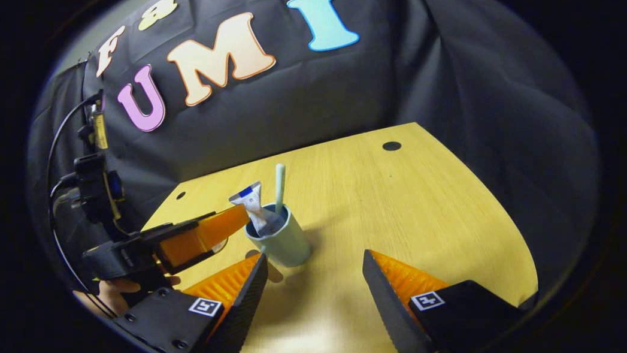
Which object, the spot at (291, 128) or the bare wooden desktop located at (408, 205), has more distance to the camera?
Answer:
That would be the spot at (291, 128).
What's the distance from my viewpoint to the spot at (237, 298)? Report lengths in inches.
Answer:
I'd say 3.1 in.
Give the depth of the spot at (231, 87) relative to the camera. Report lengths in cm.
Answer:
56.6 cm.
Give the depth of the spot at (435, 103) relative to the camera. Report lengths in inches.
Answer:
Estimated at 23.1 in.
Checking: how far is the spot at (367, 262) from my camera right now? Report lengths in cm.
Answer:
Looks like 13.7 cm.
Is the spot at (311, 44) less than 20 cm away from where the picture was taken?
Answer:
No
